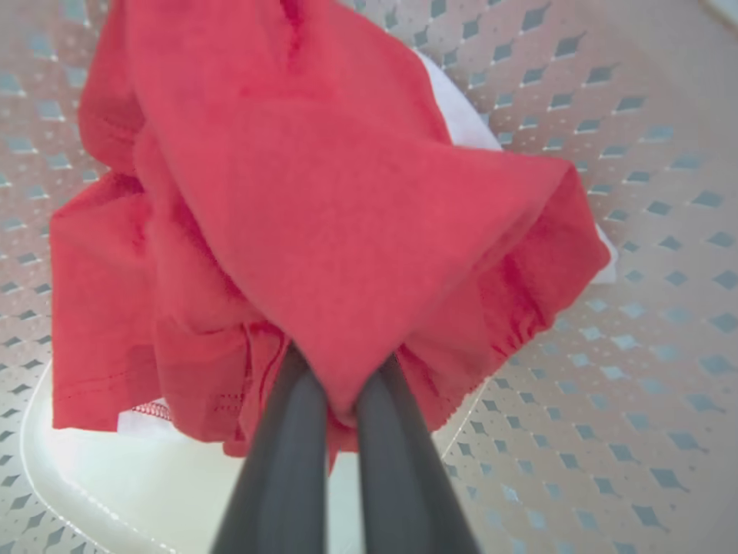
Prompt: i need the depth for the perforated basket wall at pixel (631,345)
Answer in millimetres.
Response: Around 128 mm.

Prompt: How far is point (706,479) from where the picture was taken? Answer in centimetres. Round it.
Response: Roughly 10 cm from the viewpoint.

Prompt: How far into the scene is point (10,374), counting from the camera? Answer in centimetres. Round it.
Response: It's 16 cm away.

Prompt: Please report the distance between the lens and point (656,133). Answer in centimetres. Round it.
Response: Approximately 10 cm.

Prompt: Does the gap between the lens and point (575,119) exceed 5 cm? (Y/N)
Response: Y

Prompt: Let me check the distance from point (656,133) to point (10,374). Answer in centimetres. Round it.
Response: Straight line: 26 cm.

